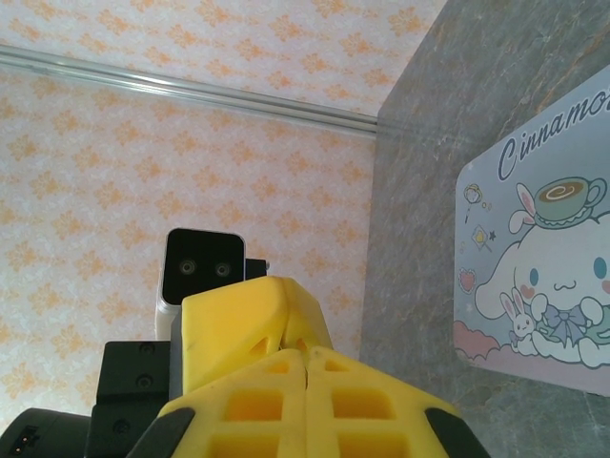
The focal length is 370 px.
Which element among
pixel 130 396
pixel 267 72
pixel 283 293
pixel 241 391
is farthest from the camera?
pixel 267 72

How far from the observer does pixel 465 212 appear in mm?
244

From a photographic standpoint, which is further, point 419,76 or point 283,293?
point 419,76

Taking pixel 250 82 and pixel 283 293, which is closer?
pixel 283 293

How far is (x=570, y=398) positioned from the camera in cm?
23.1

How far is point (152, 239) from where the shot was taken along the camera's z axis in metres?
0.739

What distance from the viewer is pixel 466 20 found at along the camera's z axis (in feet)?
1.475

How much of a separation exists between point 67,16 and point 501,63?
0.727m

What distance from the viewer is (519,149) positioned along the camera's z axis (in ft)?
0.649

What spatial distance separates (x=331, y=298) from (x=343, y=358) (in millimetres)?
690

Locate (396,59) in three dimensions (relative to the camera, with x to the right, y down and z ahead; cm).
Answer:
(15.6, -29.8, 66.5)

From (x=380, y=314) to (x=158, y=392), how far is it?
1.597 feet

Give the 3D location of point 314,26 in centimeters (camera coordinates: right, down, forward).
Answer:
(0.9, -33.4, 62.0)

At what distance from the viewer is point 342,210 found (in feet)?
2.666

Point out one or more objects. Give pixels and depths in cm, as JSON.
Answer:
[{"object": "cartoon dog", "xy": [543, 267], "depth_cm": 17.0}]

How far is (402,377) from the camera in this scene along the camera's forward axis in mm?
478

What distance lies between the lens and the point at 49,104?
771 millimetres
